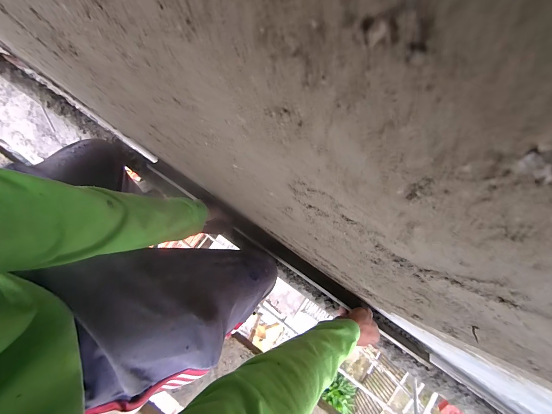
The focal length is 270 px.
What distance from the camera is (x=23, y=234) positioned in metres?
0.266

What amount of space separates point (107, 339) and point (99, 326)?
0.071ft

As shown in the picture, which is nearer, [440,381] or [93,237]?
[93,237]

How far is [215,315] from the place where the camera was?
0.411 metres

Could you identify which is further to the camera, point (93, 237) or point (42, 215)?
point (93, 237)

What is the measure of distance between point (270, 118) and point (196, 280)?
0.414 metres

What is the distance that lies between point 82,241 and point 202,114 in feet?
1.050

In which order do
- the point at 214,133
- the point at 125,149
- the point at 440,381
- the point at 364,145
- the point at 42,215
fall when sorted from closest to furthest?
the point at 364,145 → the point at 214,133 → the point at 42,215 → the point at 440,381 → the point at 125,149

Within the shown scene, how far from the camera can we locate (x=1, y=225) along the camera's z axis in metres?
0.250

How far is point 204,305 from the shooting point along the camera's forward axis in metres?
0.415

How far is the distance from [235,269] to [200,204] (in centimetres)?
14.9

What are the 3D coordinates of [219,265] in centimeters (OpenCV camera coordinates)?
(-9.9, 10.4, 47.2)

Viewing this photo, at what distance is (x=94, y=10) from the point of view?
89mm

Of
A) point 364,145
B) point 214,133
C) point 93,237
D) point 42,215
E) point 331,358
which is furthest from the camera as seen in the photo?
point 331,358

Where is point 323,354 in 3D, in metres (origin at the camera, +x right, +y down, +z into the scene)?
(0.069, 0.212, 0.384)

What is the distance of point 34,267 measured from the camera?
31.2 cm

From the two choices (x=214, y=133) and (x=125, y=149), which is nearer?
(x=214, y=133)

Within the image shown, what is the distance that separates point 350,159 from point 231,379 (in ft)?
1.063

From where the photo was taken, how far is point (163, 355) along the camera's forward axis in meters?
0.376

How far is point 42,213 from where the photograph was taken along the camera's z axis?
0.297 meters

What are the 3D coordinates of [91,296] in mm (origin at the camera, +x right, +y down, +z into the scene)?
(-267, 130, 386)

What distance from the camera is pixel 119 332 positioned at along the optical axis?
1.211ft

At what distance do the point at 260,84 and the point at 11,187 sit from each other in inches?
13.73
